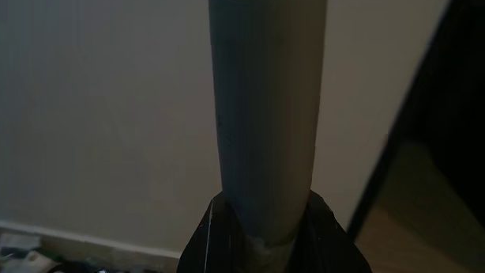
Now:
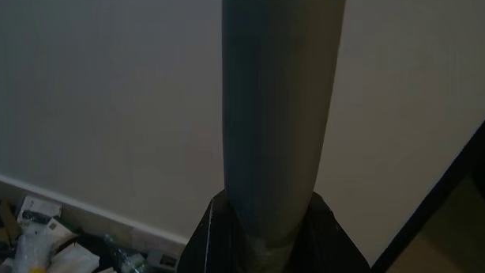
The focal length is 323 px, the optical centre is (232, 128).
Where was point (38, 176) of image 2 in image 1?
[12, 212]
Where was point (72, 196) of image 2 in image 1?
[49, 226]
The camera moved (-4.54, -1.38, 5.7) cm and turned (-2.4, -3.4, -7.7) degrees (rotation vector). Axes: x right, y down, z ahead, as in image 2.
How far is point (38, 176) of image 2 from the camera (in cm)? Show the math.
In image 1: (12, 212)
Lens distortion: small
Without the rotation = (12, 212) rotated by (2.4, 3.4, 7.7) degrees = (33, 167)
Disparity in y = 167 - 176 = -9 px, too small to triangulate
Depth ≈ 76.2 cm
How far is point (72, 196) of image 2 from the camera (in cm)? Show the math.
In image 1: (49, 226)
Lens distortion: small
Without the rotation = (49, 226) rotated by (2.4, 3.4, 7.7) degrees = (65, 186)
Disparity in y = 186 - 196 = -10 px
Pixels from centre = 186 - 128 = 58 px
Depth = (focal length * move down - pixels from centre * move ahead) / disparity = (323 * (-1.38) - 58 * 5.7) / (-10) = (-445.74 - 330.6) / (-10) = -776.34 / (-10) = 77.6 cm
